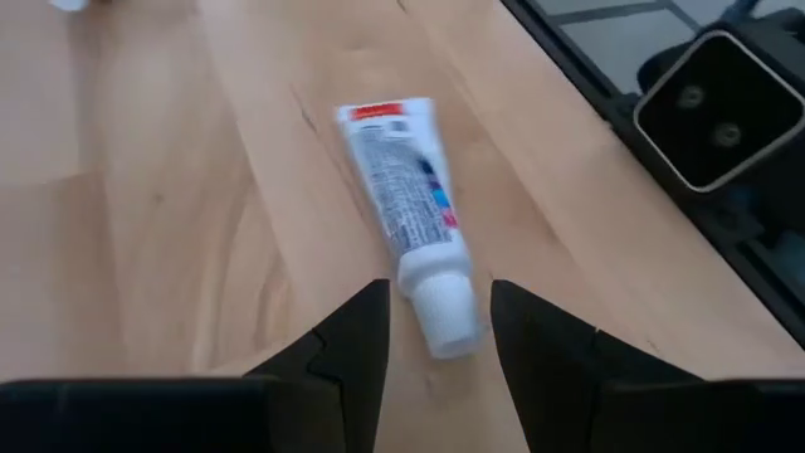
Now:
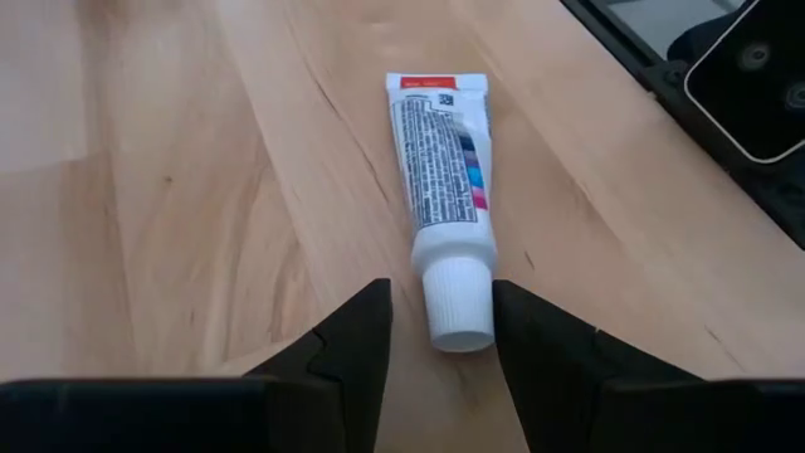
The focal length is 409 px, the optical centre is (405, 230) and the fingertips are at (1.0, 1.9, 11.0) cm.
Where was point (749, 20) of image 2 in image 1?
[686, 67]
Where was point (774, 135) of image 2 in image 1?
[708, 167]
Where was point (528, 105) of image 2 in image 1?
[496, 132]
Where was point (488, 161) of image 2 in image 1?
[448, 180]
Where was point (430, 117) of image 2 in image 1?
[389, 146]
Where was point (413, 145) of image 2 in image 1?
[378, 175]
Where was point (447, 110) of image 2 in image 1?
[401, 136]
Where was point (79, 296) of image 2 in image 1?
[74, 305]
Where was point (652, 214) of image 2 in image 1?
[604, 235]
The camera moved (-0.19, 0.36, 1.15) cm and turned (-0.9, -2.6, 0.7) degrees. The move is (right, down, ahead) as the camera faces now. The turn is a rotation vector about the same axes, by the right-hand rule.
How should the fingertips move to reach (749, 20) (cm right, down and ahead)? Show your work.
In image 1: (686, 67)
Lens distortion: small
With the camera's turn undone = (686, 67) rotated by (0.9, 2.6, -0.7) degrees = (714, 50)
Disparity in x = 714 − 749 = -35 px
Pixels from centre = 714 − 405 = 309 px
Depth = (focal length × move right − pixels from centre × move ahead) ÷ disparity = (409 × (-0.19) − 309 × 1.15) ÷ (-35) = (-77.71 − 355.35) ÷ (-35) = -433.06 ÷ (-35) = 12.4 cm
Right of the camera = (x − centre x) × depth ÷ focal length = (749 − 405) × 12.4 ÷ 409 = 10.4 cm
Down from the camera = (y − centre y) × depth ÷ focal length = (20 − 230) × 12.4 ÷ 409 = -6.4 cm
From the fingertips = (right, down, depth) − fingertips = (10.4, -6.4, 12.4) − (1.0, 1.9, 11.0) = (9.4, -8.3, 1.4) cm
If I closed now, would that point be between the fingertips? no
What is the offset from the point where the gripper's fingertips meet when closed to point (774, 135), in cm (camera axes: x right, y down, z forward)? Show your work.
In image 1: (708, 167)
Lens distortion: small
With the camera's turn undone = (708, 167) rotated by (0.9, 2.6, -0.7) degrees = (738, 154)
Disparity in x = 738 − 774 = -36 px
Pixels from centre = 738 − 405 = 333 px
Depth = (focal length × move right − pixels from centre × move ahead) ÷ disparity = (409 × (-0.19) − 333 × 1.15) ÷ (-36) = (-77.71 − 382.95) ÷ (-36) = -460.66 ÷ (-36) = 12.8 cm
Right of the camera ≈ 11.7 cm
Down from the camera ≈ -3.0 cm
From the fingertips = (right, down, depth) − fingertips = (11.7, -3.0, 12.8) − (1.0, 1.9, 11.0) = (10.7, -4.9, 1.8) cm
If I closed now, would that point be between the fingertips? no
